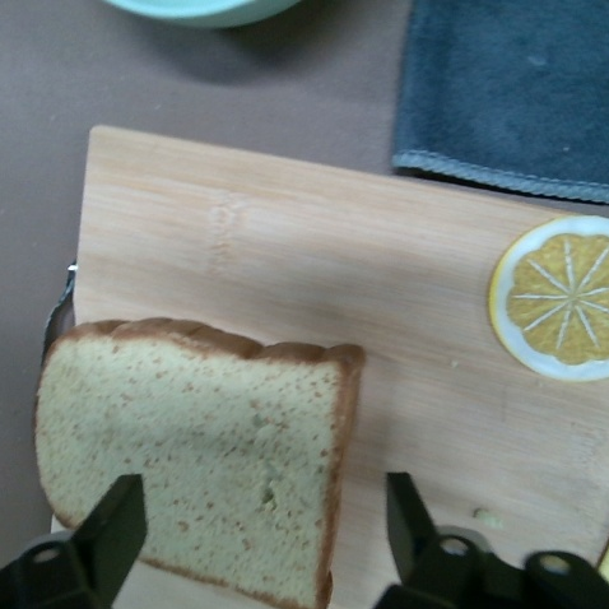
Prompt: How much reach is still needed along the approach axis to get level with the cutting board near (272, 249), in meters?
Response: 0.048 m.

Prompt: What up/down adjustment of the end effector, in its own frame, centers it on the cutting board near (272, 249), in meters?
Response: Up: 0.079 m.

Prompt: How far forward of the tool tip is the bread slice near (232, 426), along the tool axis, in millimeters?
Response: 39 mm.

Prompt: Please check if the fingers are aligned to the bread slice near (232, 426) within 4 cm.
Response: Yes.

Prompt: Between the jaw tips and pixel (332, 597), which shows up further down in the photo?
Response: Pixel (332, 597).

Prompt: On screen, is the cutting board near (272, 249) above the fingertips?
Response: Yes.

